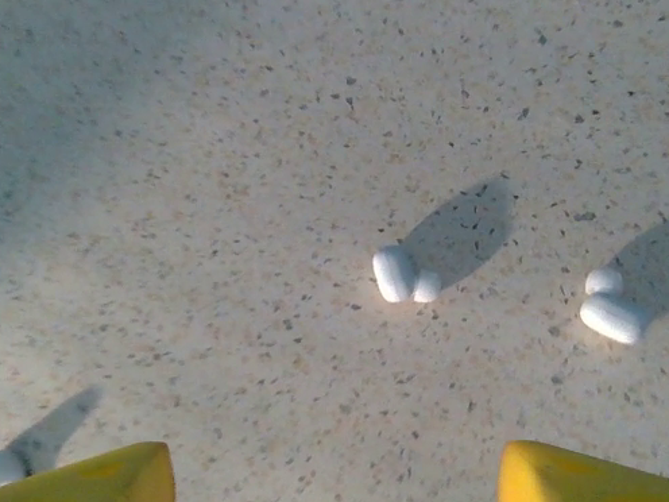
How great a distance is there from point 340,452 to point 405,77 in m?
0.153

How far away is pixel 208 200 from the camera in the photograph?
0.753ft

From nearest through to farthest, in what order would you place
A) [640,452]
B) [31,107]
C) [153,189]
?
[640,452], [153,189], [31,107]

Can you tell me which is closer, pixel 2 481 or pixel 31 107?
pixel 2 481

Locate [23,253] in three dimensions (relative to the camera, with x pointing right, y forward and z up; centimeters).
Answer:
(-14.5, 24.3, -0.1)

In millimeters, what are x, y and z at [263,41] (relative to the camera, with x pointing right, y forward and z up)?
(-32, 239, 94)

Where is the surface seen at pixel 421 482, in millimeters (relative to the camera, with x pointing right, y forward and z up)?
(32, 190, -85)

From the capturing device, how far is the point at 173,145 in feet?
0.782

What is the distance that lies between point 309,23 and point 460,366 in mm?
160

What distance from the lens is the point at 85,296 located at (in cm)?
23.2

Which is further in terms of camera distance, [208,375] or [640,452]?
[208,375]

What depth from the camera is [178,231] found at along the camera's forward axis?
22.9 cm

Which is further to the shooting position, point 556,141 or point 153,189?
point 153,189

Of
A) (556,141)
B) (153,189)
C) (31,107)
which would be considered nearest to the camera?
(556,141)

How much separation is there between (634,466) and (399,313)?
0.314 feet

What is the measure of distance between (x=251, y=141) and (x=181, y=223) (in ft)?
0.154

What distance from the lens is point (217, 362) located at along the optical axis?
21.4 centimetres

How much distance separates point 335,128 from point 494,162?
0.217 feet

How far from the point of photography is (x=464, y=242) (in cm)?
20.4

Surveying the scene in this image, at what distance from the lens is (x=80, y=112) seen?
0.827 ft

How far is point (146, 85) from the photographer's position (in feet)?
0.812

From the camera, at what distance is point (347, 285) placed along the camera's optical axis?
0.210 m

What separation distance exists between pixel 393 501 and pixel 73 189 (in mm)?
195
